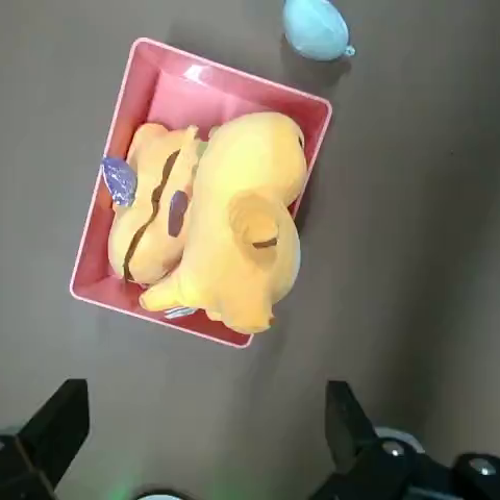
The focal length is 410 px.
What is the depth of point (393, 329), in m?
0.625
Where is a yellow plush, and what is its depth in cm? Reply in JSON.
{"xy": [236, 268], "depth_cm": 39.4}
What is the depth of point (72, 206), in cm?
58.9
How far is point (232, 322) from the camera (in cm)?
40.2
